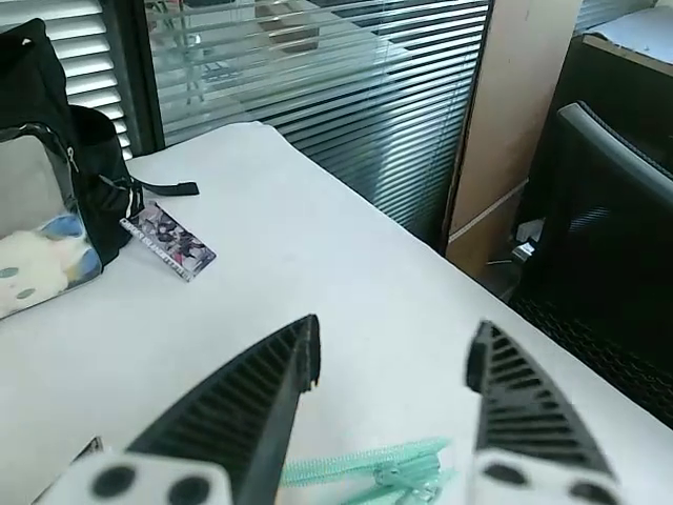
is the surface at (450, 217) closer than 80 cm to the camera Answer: no
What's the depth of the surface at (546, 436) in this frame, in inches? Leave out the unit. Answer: 3.4
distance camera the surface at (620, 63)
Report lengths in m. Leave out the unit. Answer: 1.310
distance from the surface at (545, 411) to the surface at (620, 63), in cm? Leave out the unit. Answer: 151.6
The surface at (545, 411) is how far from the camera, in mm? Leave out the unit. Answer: 94
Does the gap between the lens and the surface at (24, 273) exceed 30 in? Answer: no
